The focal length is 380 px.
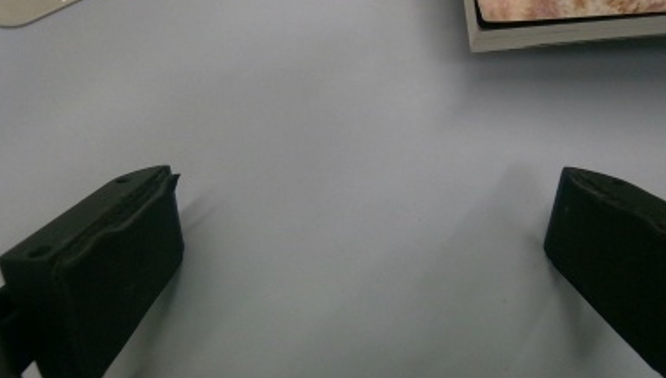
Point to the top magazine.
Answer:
[578, 11]

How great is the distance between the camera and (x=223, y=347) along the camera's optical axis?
0.287 ft

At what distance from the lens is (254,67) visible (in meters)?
0.12

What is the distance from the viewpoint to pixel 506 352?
0.285 feet

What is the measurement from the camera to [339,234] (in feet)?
0.32

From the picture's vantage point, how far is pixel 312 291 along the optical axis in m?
0.09

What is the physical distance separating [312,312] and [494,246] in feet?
0.16

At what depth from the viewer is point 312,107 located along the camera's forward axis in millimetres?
112

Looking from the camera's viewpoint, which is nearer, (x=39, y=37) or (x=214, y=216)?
(x=214, y=216)

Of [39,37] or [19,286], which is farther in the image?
[39,37]

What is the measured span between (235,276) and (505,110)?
0.09m

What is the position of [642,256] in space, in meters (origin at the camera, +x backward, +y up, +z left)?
(-0.062, -0.011, -0.052)

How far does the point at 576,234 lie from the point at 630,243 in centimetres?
1.2

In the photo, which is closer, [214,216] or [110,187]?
[110,187]

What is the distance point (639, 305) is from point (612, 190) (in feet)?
0.07

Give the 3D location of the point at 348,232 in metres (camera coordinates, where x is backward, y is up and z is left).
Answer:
(-0.098, -0.011, -0.004)

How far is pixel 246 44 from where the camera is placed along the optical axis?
4.79 inches

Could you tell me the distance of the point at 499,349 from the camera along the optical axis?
0.286ft
